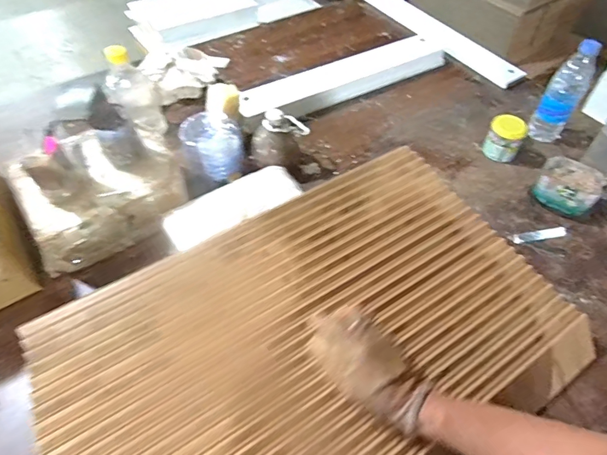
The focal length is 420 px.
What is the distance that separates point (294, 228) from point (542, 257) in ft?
1.376

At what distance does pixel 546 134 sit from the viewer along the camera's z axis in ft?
2.790

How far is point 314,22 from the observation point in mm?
1161

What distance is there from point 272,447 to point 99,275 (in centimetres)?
38.6

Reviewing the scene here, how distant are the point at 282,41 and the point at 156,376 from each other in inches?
34.63

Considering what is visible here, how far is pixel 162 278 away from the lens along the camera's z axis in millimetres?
630

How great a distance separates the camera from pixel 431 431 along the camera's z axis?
430 mm

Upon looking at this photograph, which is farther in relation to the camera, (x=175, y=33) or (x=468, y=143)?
(x=175, y=33)

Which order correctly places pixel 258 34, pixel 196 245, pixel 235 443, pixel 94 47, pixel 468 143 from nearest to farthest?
pixel 235 443, pixel 196 245, pixel 468 143, pixel 258 34, pixel 94 47

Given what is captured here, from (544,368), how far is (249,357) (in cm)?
39.6

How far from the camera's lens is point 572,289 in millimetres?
646

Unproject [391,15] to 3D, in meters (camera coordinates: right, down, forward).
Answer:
(0.251, -0.607, 1.183)

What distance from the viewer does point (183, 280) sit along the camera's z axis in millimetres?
630

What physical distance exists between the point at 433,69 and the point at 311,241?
633mm

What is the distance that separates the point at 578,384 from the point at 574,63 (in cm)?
58.8

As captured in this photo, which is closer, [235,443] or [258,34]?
[235,443]

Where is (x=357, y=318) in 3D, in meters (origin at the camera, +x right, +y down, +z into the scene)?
(0.063, 0.105, 0.481)

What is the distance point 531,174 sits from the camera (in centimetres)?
79.0

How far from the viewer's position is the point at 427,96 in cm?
96.7

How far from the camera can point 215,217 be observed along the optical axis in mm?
691

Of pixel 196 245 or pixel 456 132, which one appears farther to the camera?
pixel 456 132

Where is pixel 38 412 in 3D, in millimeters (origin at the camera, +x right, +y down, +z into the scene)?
(-300, 211, 507)

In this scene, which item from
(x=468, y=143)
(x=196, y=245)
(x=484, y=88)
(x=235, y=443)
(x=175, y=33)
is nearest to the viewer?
(x=235, y=443)
